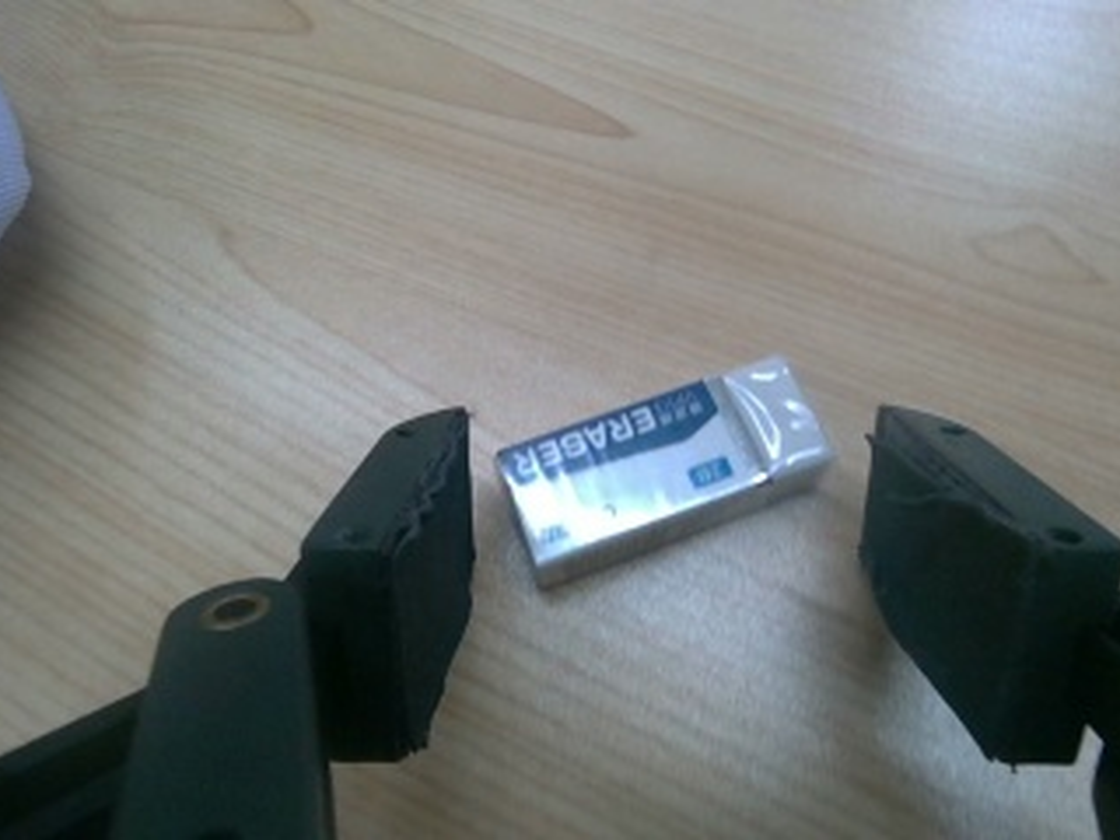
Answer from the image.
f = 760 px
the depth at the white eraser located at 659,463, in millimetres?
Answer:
Around 104 mm
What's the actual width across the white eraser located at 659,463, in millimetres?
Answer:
Around 20 mm
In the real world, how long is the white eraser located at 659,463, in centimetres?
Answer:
Around 4.3 cm
